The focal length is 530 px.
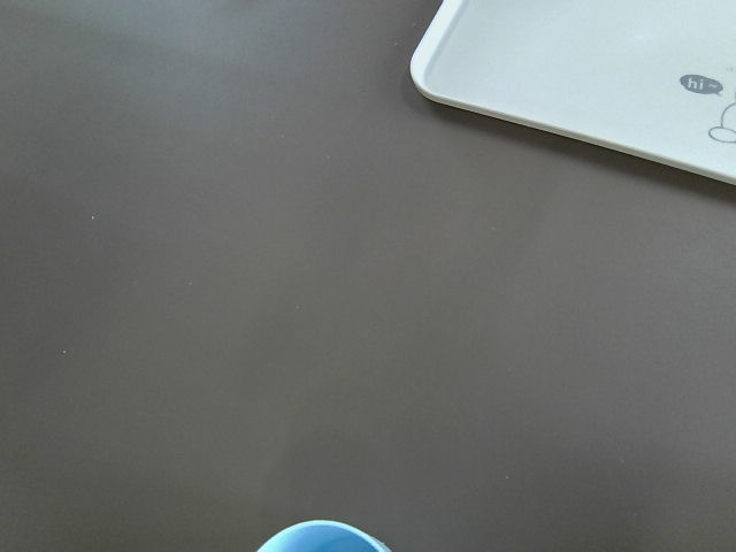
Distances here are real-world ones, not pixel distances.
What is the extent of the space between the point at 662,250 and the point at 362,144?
0.221 meters

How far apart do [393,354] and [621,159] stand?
20.8 centimetres

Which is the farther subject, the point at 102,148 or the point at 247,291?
the point at 102,148

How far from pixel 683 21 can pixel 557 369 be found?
11.50 inches

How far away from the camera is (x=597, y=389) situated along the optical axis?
312mm

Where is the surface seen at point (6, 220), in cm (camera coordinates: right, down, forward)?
(-29.8, -4.4, 43.5)

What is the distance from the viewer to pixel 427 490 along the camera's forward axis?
30.5 cm

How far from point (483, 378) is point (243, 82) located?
315 mm

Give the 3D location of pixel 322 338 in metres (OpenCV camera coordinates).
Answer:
(-0.031, 0.043, 0.351)

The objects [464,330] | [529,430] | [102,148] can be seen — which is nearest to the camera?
[529,430]

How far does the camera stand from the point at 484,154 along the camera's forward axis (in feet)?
1.268

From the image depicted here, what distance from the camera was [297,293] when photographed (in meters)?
0.367

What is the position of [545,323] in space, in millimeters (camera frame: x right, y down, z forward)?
(110, 31, 332)

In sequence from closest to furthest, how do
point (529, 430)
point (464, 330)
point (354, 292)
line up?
point (529, 430) < point (464, 330) < point (354, 292)

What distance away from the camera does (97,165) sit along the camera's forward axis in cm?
44.2

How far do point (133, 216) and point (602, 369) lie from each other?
1.155 ft

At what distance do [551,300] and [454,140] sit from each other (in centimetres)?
14.0

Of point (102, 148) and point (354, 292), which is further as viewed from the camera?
point (102, 148)

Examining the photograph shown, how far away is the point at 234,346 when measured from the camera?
35.9 centimetres

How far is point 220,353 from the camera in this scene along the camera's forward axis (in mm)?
359

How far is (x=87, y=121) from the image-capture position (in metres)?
0.464

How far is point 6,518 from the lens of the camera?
0.338 m
